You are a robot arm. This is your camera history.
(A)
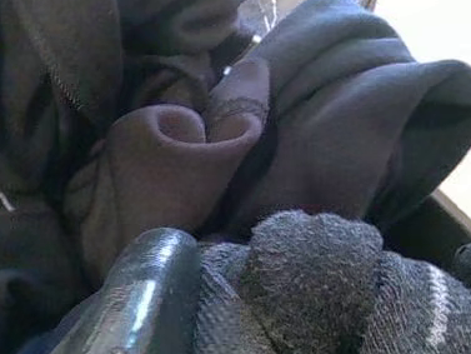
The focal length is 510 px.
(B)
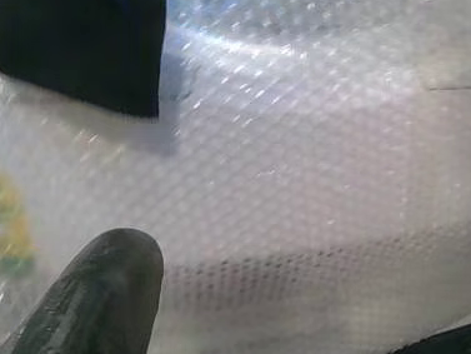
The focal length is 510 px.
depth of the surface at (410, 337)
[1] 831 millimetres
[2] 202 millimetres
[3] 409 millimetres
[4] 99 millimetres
[3] 409 millimetres
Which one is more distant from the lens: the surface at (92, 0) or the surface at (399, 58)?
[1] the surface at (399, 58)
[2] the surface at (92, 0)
[1] the surface at (399, 58)
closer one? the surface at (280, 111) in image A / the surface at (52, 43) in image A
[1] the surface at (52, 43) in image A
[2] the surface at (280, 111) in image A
[1] the surface at (52, 43) in image A
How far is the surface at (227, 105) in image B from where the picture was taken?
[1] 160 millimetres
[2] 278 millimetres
[2] 278 millimetres
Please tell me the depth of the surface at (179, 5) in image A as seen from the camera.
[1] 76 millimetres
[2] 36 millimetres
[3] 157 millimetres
[3] 157 millimetres
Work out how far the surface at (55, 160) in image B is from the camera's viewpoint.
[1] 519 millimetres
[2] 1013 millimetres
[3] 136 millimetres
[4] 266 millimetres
[4] 266 millimetres
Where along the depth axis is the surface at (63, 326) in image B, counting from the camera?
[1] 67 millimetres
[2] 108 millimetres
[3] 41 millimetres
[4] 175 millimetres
[1] 67 millimetres
